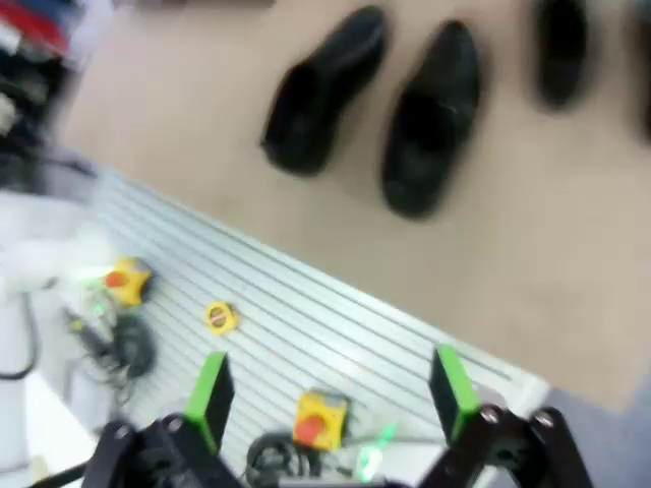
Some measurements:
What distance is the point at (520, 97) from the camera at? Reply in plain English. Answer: 38.5 centimetres or so.
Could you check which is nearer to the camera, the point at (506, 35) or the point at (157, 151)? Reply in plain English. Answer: The point at (506, 35) sits closer.
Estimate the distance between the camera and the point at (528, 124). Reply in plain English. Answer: Around 38.2 centimetres.
